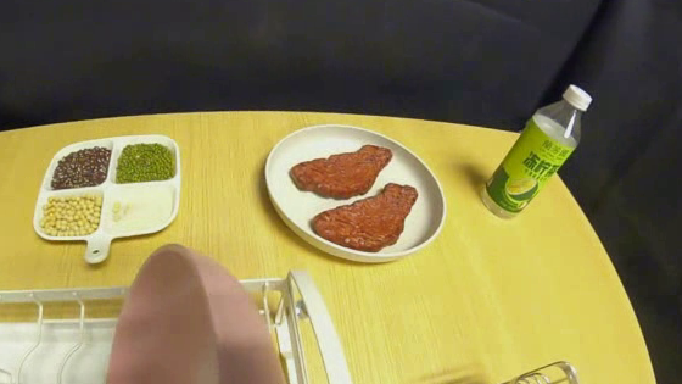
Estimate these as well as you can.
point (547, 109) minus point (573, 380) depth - 0.176 m
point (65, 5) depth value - 0.367 m
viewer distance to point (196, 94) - 0.552 m
